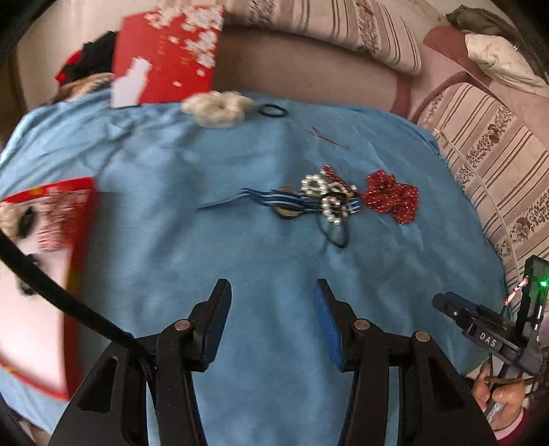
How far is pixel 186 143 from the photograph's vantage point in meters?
0.280

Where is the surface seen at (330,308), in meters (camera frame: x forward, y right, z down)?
(0.090, 0.027, 0.037)

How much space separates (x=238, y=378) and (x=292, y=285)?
0.107m

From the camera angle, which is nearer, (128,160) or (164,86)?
(128,160)

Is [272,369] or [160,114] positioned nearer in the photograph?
[272,369]

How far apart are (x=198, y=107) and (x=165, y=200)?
7.34 inches

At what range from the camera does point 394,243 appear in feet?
0.886

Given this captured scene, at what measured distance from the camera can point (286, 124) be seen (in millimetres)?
360

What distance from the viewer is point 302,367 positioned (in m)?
0.164

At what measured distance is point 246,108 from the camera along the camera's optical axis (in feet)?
1.104

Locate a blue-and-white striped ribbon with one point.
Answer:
(271,200)

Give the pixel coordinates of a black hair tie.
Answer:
(273, 110)

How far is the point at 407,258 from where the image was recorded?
25.7cm

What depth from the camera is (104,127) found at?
0.280 m

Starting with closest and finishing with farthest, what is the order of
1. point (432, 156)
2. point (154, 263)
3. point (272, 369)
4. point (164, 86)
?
point (272, 369) → point (154, 263) → point (164, 86) → point (432, 156)

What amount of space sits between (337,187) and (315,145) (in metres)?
0.099

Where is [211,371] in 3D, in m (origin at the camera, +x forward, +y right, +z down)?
(0.148, -0.054, 0.124)

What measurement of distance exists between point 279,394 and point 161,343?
0.143m

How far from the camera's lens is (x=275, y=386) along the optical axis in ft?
0.494
